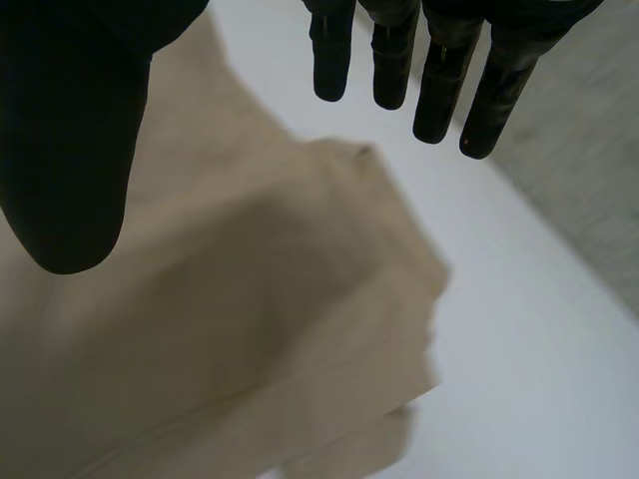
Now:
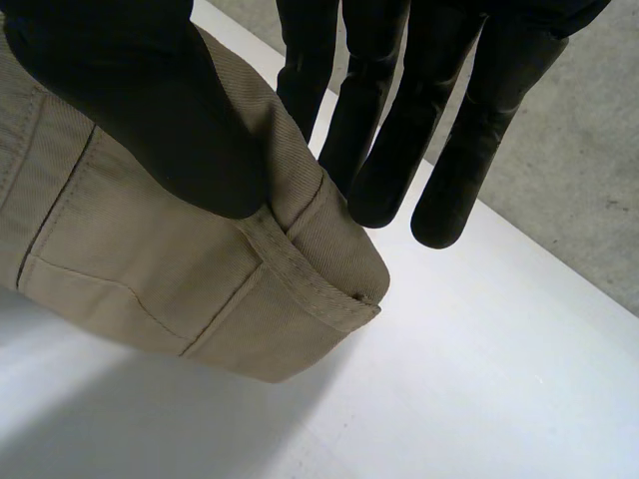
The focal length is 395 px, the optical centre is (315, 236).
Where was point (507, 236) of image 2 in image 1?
[532, 226]
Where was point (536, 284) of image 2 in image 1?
[542, 272]
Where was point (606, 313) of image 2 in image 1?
[605, 311]
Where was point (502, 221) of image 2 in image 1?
[532, 212]
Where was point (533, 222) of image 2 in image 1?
[561, 218]
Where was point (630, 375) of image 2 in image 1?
[601, 360]
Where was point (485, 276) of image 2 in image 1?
[495, 254]
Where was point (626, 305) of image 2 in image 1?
[630, 310]
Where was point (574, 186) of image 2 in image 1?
[608, 191]
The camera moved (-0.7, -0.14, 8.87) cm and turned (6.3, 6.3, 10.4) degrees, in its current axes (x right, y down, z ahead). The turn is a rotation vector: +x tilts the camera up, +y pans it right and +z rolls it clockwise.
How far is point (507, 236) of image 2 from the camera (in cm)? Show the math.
Same point in image 1: (532, 226)
Lens distortion: small
Without the rotation = (532, 226) rotated by (-6.3, -6.3, -10.4) degrees = (477, 235)
Parallax in x = 477 - 507 = -30 px
Pixels from centre = 477 - 315 = 162 px
Depth = (focal length * move right - pixels from centre * move ahead) / parallax = (395 * (-0.7) - 162 * 8.87) / (-30) = (-276.5 - 1436.94) / (-30) = -1713.44 / (-30) = 57.1 cm
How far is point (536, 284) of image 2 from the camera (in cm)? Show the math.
Same point in image 1: (542, 272)
Lens distortion: small
Without the rotation = (542, 272) rotated by (-6.3, -6.3, -10.4) degrees = (496, 277)
Parallax in x = 496 - 536 = -40 px
Pixels from centre = 496 - 315 = 181 px
Depth = (focal length * move right - pixels from centre * move ahead) / parallax = (395 * (-0.7) - 181 * 8.87) / (-40) = (-276.5 - 1605.47) / (-40) = -1881.97 / (-40) = 47.0 cm
